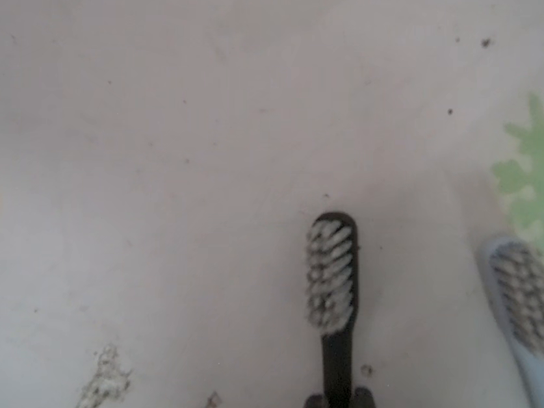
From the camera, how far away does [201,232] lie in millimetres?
103

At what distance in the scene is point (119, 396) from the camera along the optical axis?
0.11 metres

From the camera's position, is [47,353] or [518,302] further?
[47,353]

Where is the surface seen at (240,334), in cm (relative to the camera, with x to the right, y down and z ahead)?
(-0.6, 2.7, 10.3)

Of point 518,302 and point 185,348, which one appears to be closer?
point 518,302

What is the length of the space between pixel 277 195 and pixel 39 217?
0.06 metres

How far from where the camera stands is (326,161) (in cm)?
9.5

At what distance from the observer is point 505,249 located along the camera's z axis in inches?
3.42

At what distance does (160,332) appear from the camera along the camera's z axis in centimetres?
10.7

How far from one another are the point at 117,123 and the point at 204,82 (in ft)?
0.07

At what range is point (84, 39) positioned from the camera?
0.345 feet

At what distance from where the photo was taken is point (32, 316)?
0.371 ft

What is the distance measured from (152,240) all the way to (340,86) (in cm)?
5.3

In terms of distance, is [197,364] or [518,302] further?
[197,364]

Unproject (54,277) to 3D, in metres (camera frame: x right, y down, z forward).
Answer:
(-0.049, 0.015, 0.111)

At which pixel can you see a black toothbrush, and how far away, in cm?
(330, 276), 9.2 cm

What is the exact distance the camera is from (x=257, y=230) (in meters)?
0.10

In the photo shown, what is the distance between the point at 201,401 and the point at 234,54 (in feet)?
0.24
